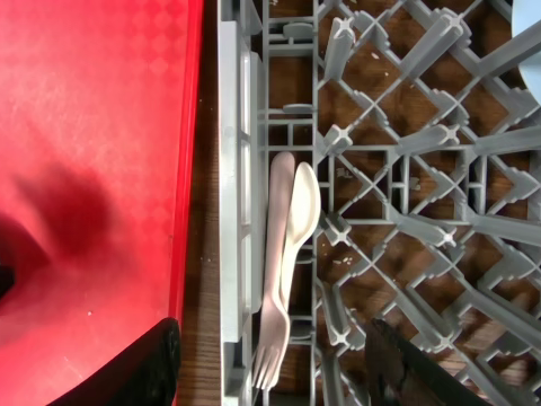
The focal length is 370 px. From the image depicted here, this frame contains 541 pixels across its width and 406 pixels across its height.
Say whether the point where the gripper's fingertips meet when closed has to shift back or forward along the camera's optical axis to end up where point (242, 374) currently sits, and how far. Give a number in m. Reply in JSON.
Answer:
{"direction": "forward", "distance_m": 0.102}

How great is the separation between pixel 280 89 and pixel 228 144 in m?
0.105

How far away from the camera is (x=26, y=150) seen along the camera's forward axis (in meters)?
0.296

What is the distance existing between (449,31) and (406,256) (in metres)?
0.149

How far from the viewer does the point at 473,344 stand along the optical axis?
26.6cm

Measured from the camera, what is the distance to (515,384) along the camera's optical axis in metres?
0.263

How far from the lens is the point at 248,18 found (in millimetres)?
188

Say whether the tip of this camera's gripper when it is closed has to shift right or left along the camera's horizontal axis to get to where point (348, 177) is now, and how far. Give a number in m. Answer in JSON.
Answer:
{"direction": "right", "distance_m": 0.055}

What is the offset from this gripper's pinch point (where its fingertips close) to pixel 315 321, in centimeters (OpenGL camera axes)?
(3.2, -5.2, -17.2)

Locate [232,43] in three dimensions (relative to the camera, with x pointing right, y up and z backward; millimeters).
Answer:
(-18, 75, -172)

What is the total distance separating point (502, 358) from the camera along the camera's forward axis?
264 mm

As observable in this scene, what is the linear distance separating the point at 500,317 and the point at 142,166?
0.275m

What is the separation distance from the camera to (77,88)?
0.290 metres

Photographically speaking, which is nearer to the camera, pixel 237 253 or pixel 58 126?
pixel 237 253

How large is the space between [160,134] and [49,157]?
0.096 meters

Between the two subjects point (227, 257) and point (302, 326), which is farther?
point (302, 326)

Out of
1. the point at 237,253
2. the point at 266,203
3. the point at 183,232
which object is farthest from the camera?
the point at 183,232

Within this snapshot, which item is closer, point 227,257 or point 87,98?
point 227,257

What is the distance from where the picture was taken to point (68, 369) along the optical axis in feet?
0.991

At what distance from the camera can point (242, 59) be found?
0.178 meters

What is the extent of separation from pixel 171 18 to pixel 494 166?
259mm

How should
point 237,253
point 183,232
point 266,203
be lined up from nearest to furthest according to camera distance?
point 237,253 → point 266,203 → point 183,232

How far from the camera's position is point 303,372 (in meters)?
0.281

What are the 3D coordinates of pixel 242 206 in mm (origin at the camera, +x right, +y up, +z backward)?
(-15, -2, -194)

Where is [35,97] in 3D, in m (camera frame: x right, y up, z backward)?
(-0.190, 0.085, -0.293)

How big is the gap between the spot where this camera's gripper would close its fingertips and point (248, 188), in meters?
0.115

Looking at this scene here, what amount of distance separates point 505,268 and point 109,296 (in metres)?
0.297
